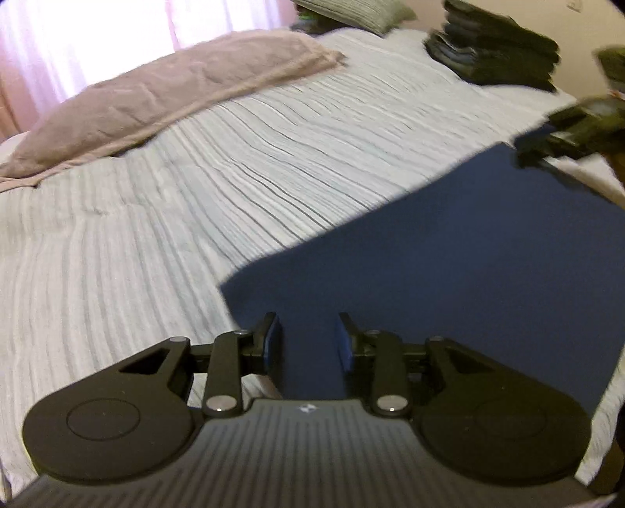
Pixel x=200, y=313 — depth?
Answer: about 17.7 cm
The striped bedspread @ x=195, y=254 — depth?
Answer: about 21.3 cm
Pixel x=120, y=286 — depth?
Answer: about 18.7 cm
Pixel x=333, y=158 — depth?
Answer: about 29.2 cm
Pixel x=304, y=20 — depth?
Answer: about 92.4 cm
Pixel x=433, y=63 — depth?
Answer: about 56.4 cm
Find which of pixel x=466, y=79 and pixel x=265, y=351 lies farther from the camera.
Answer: pixel x=466, y=79
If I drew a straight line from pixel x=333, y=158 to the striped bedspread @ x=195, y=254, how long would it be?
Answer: about 17.0 cm
